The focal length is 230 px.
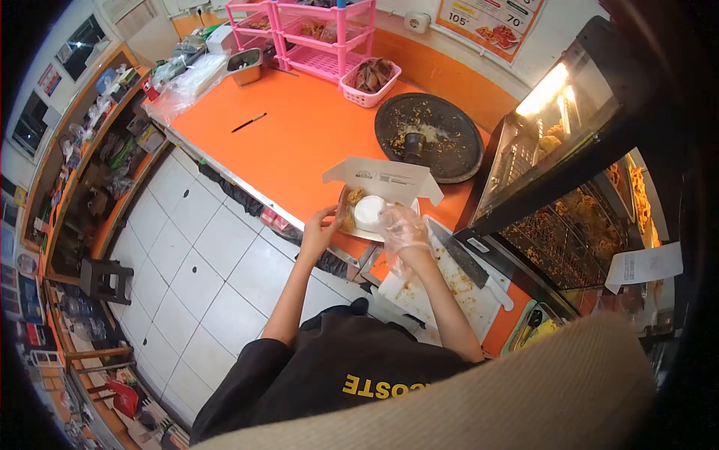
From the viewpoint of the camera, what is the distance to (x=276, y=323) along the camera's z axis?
375mm

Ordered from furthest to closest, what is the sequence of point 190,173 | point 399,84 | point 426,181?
point 190,173, point 399,84, point 426,181

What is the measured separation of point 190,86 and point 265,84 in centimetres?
35.8

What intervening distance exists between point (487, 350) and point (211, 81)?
141.4cm

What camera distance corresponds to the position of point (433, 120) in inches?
26.38

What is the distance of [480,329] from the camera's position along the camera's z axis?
1.695ft

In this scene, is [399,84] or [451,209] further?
[399,84]

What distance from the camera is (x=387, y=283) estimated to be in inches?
21.54

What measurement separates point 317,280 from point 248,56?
128.8cm

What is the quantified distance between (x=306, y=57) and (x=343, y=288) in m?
1.263

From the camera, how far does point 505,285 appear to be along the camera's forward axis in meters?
0.539

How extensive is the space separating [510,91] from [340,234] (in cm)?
81.3

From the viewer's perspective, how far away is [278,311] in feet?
1.295

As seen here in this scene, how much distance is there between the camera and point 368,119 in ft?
2.352

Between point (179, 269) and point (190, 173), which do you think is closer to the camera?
point (179, 269)

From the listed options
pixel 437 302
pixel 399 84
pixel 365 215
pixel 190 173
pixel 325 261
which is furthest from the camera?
pixel 190 173

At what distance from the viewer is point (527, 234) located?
1.525 feet

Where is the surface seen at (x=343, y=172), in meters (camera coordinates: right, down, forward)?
(-0.007, -0.119, 0.525)

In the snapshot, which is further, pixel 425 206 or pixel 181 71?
pixel 181 71

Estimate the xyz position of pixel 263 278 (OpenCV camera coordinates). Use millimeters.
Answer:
(-540, 356, 1407)

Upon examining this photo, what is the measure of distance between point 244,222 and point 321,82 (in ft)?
3.529

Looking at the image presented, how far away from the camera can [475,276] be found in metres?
0.545

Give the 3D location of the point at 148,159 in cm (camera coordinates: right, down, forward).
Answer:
(-174.0, -56.3, 140.5)
